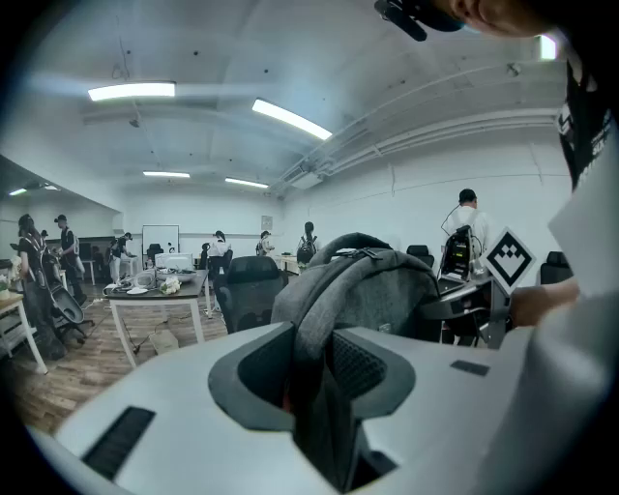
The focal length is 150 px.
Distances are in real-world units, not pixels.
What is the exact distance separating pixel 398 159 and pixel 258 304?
3.285 metres

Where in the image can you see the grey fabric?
(372, 290)

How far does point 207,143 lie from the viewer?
2.741m

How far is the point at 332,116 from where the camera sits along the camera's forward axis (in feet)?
7.528

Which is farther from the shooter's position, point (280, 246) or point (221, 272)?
point (280, 246)

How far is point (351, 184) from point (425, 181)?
165.2 centimetres

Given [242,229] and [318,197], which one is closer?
[318,197]

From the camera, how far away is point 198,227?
433.9 cm

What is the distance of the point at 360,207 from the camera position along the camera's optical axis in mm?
3089

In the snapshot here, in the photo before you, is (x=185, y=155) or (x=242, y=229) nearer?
(x=185, y=155)

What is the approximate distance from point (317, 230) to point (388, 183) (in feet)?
7.490

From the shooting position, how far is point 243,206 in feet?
17.012

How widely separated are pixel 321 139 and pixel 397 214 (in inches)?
94.27

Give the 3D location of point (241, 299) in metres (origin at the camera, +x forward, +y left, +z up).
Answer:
(0.895, 0.453, -0.341)

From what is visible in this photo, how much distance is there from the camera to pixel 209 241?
180.79 inches

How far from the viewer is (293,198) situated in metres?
5.391

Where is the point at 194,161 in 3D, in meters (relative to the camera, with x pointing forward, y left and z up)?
(3.267, 3.362, 2.547)

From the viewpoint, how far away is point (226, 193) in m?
4.794
